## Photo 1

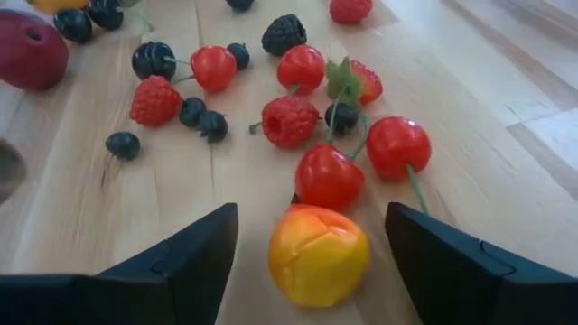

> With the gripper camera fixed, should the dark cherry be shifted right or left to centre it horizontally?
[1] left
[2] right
2
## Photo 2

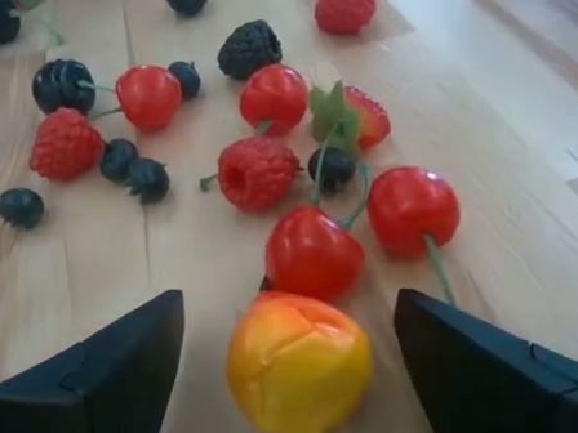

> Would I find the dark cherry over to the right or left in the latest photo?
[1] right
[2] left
2
